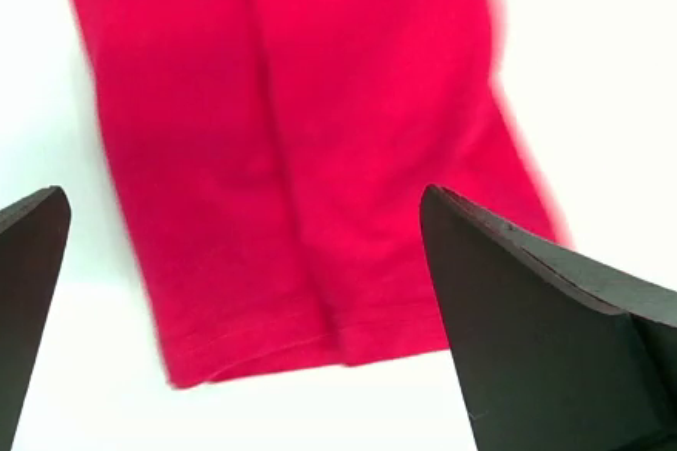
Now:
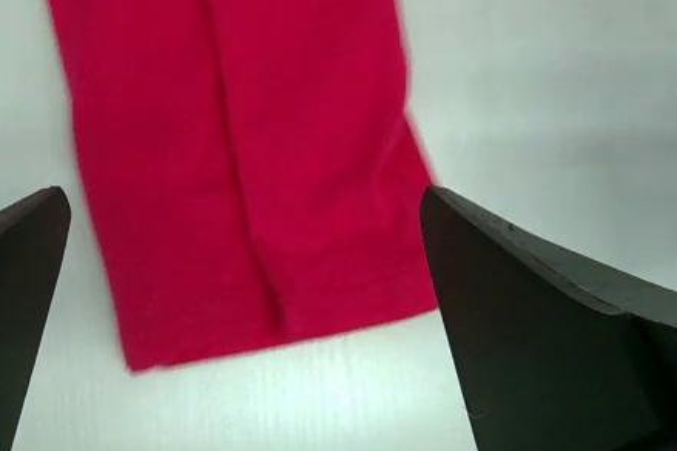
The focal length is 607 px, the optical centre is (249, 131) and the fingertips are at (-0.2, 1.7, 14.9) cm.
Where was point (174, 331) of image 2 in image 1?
[220, 343]
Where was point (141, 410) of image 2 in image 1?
[186, 427]
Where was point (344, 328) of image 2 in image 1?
[419, 347]
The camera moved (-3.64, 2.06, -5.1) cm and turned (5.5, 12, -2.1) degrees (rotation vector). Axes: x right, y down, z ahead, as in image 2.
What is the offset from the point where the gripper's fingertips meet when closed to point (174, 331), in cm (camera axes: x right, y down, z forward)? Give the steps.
In image 1: (220, 343)
Lens distortion: small
Without the rotation = (220, 343) rotated by (-5.5, -12, 2.1) degrees = (76, 416)
Parallax in x = 76 - 174 = -98 px
Pixels from centre = 76 - 249 = -173 px
Depth = (focal length * move right - pixels from centre * move ahead) / parallax = (607 * (-3.64) - (-173) * (-5.1)) / (-98) = (-2209.48 - 882.3) / (-98) = -3091.78 / (-98) = 31.5 cm
Right of the camera = (x - centre x) * depth / focal length = (174 - 249) * 31.5 / 607 = -3.9 cm
Down from the camera = (y - centre y) * depth / focal length = (331 - 131) * 31.5 / 607 = 10.4 cm
Offset = (right, down, depth) - fingertips = (-3.9, 10.4, 31.5) - (-0.2, 1.7, 14.9) = (-3.7, 8.7, 16.6) cm
Would the fingertips close on that exact spot? no
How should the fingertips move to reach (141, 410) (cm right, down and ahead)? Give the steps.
In image 1: (186, 427)
Lens distortion: small
Without the rotation = (186, 427) rotated by (-5.5, -12, 2.1) degrees = (32, 515)
Parallax in x = 32 - 141 = -109 px
Pixels from centre = 32 - 249 = -217 px
Depth = (focal length * move right - pixels from centre * move ahead) / parallax = (607 * (-3.64) - (-217) * (-5.1)) / (-109) = (-2209.48 - 1106.7) / (-109) = -3316.18 / (-109) = 30.4 cm
Right of the camera = (x - centre x) * depth / focal length = (141 - 249) * 30.4 / 607 = -5.4 cm
Down from the camera = (y - centre y) * depth / focal length = (410 - 131) * 30.4 / 607 = 14.0 cm
Offset = (right, down, depth) - fingertips = (-5.4, 14.0, 30.4) - (-0.2, 1.7, 14.9) = (-5.2, 12.3, 15.5) cm
Would the fingertips close on that exact spot? no
